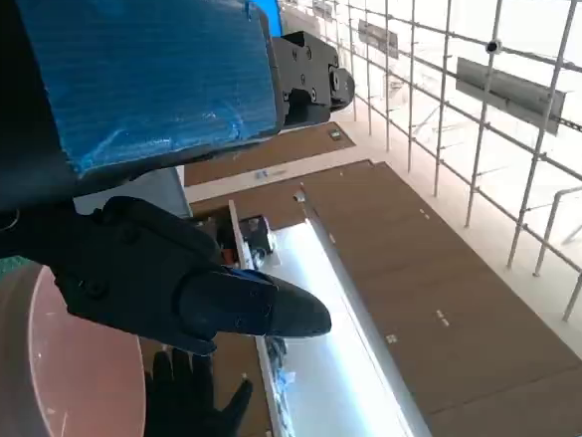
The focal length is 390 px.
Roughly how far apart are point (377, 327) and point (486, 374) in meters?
0.725

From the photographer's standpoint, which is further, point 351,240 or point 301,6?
point 301,6

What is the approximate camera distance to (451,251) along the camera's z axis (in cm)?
325.0

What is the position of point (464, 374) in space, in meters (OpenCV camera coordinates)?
(1.082, 0.977, 2.428)

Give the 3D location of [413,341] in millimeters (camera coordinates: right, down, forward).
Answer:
(827, 835, 2635)

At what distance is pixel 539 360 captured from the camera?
2.460 m

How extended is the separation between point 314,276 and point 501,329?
4.769ft

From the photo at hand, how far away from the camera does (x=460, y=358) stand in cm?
250.9

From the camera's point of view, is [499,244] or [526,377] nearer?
[526,377]

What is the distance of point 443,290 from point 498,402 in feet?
2.816

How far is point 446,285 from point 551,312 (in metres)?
0.737

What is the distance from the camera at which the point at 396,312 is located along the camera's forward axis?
2829mm

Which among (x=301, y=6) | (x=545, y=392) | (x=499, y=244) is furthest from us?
(x=301, y=6)

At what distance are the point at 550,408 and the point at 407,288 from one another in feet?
3.661

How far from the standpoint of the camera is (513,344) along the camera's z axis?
8.386 ft

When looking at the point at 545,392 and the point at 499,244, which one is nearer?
the point at 545,392

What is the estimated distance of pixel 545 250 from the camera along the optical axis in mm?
3168

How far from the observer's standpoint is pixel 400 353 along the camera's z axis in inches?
101.36

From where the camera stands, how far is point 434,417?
7.392 feet

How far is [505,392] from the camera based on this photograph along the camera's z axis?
2323 millimetres

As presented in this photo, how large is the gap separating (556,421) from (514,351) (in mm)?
438

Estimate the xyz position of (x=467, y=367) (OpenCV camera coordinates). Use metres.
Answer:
(1.114, 0.945, 2.459)

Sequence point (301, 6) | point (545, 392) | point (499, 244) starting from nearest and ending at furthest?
point (545, 392)
point (499, 244)
point (301, 6)
